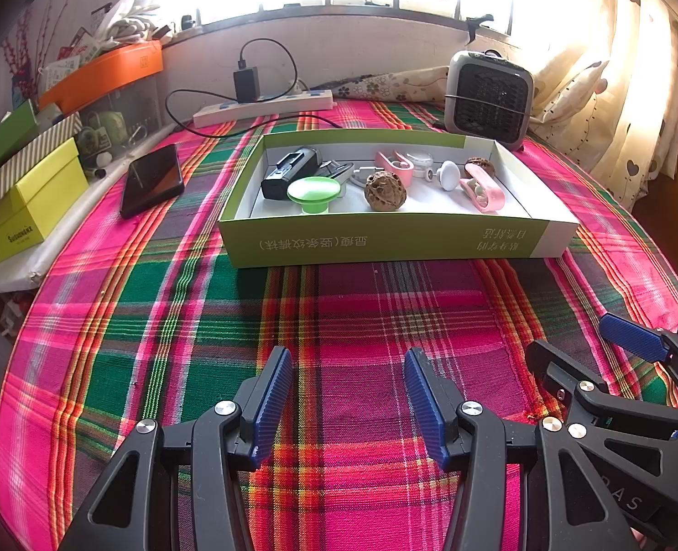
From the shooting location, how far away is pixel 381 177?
185 mm

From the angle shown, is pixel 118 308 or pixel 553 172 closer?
pixel 118 308

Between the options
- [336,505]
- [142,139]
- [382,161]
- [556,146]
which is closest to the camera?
[336,505]

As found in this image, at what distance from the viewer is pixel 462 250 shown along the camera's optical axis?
163 millimetres

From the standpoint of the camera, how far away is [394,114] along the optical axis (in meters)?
0.410

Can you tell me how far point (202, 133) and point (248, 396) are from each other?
45.3 centimetres

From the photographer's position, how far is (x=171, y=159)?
0.929 feet

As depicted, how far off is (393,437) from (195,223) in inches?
8.08

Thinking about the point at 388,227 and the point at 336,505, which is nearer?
the point at 336,505

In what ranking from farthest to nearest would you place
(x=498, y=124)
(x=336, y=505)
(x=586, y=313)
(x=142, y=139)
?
(x=142, y=139)
(x=498, y=124)
(x=586, y=313)
(x=336, y=505)

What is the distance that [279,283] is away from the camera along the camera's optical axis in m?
0.160

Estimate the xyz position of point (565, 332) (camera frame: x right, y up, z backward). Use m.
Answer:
(0.139, -0.034, -0.129)

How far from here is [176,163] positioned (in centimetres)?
27.4

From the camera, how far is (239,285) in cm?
15.9

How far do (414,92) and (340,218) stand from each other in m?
0.475

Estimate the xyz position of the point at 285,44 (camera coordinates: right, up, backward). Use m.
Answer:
(-0.113, 0.473, -0.423)

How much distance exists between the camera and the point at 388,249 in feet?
0.522

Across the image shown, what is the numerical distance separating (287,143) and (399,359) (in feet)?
0.713

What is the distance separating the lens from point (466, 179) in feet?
0.732

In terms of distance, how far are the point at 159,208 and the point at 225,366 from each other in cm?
19.0

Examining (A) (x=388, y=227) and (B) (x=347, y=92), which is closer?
(A) (x=388, y=227)

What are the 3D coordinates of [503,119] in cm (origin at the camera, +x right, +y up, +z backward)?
(21.1, 20.5, -28.0)

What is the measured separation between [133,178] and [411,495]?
391 millimetres
